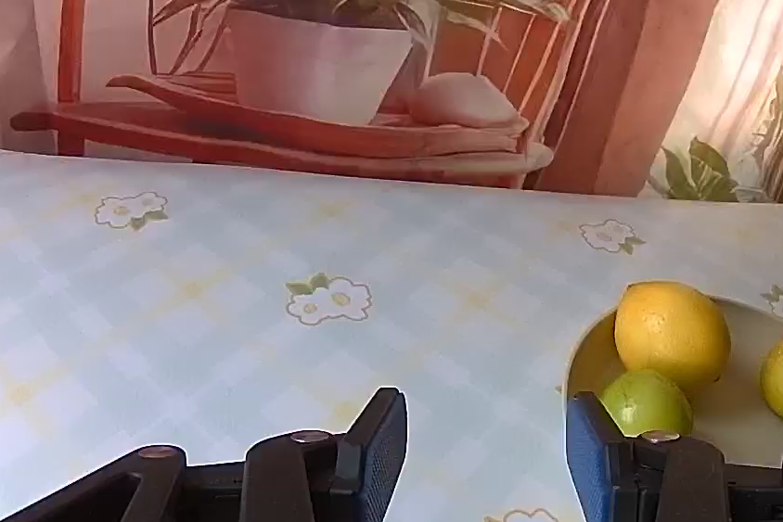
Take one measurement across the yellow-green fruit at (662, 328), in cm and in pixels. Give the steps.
Physical size ≈ 6.0 cm
Endpoints: (616, 312), (729, 352)
Apparent size = sqrt((729 - 616)^2 + (352 - 312)^2) = 120 px
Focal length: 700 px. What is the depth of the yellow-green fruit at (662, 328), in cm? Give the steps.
Depth = focal length * physical size / apparent size = 700 * 6.0 / 120 = 35.0 cm
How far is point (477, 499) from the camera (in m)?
0.283
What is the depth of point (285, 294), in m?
0.354
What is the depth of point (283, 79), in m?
0.508
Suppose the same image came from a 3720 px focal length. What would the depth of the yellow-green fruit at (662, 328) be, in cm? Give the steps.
Depth = focal length * physical size / apparent size = 3720 * 6.0 / 120 = 186.0 cm
